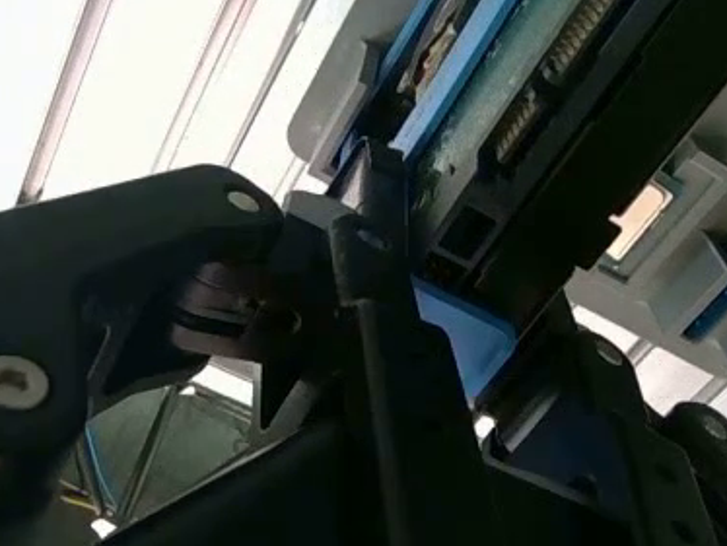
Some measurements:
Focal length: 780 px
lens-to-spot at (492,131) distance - 12 cm
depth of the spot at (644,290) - 28 cm
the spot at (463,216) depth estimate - 12 cm
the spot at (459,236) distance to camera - 12 cm
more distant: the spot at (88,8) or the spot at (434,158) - the spot at (88,8)
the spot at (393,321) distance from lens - 10 cm
